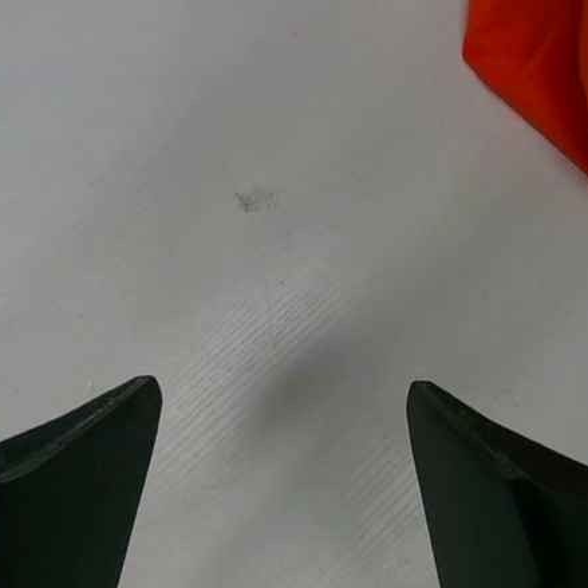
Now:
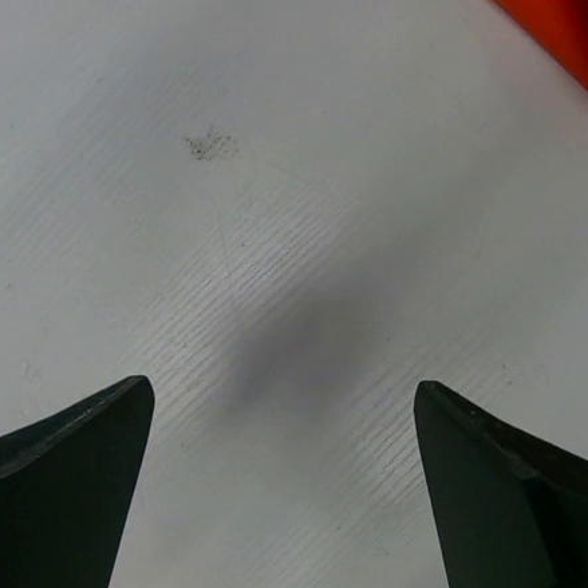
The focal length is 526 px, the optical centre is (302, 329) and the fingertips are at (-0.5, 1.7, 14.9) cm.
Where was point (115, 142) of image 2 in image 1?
[175, 196]
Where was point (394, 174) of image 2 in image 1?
[412, 226]
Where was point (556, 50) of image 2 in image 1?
[545, 129]
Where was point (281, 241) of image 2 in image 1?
[315, 280]
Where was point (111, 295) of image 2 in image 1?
[167, 324]
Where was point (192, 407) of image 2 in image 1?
[234, 423]
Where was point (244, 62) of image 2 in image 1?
[285, 131]
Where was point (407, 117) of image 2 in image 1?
[422, 179]
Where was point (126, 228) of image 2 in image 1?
[182, 267]
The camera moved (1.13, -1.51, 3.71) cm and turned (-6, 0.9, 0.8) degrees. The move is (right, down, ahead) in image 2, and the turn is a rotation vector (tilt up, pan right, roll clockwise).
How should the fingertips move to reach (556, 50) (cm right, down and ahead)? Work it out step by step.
In image 1: (545, 129)
Lens distortion: small
With the camera's turn undone = (545, 129) rotated by (6, -0.9, -0.8) degrees = (543, 61)
Shift in x = 543 - 556 = -13 px
Pixels from centre = 543 - 302 = 241 px
Depth = (focal length * move right - pixels from centre * move ahead) / shift = (526 * 1.13 - 241 * 3.71) / (-13) = (594.38 - 894.11) / (-13) = -299.73 / (-13) = 23.1 cm
Right of the camera: about 11.3 cm
Down from the camera: about -12.5 cm
Offset = (right, down, depth) - fingertips = (11.3, -12.5, 23.1) - (-0.5, 1.7, 14.9) = (11.8, -14.2, 8.2) cm
Between the fingers? no
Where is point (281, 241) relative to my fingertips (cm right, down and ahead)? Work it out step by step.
In image 1: (315, 280)
Lens distortion: small
With the camera's turn undone = (315, 280) rotated by (6, -0.9, -0.8) degrees = (306, 224)
Shift in x = 306 - 281 = 25 px
Pixels from centre = 306 - 302 = 4 px
Depth = (focal length * move right - pixels from centre * move ahead) / shift = (526 * 1.13 - 4 * 3.71) / 25 = (594.38 - 14.84) / 25 = 579.54 / 25 = 23.2 cm
Right of the camera = (x - centre x) * depth / focal length = (281 - 302) * 23.2 / 526 = -0.9 cm
Down from the camera = (y - centre y) * depth / focal length = (241 - 329) * 23.2 / 526 = -3.9 cm
Offset = (right, down, depth) - fingertips = (-0.9, -3.9, 23.2) - (-0.5, 1.7, 14.9) = (-0.4, -5.6, 8.3) cm
Between the fingers? no
